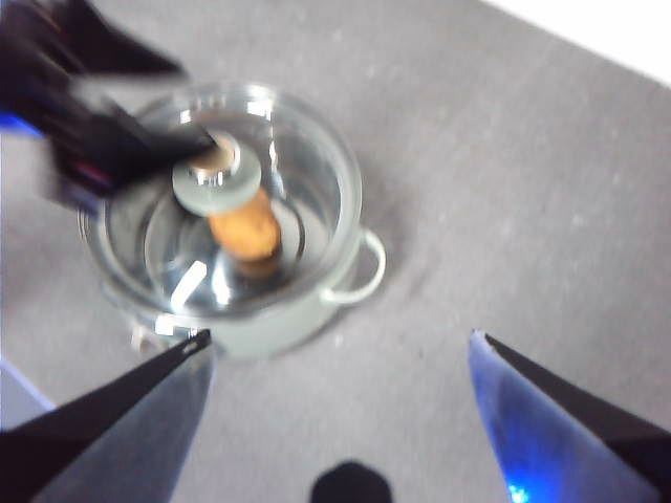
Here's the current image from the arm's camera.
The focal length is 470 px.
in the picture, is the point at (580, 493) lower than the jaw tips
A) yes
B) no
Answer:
A
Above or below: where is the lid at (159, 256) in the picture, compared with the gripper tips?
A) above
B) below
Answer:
A
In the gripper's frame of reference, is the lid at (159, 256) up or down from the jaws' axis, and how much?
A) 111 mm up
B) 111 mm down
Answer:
B
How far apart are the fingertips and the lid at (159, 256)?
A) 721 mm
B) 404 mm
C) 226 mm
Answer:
B
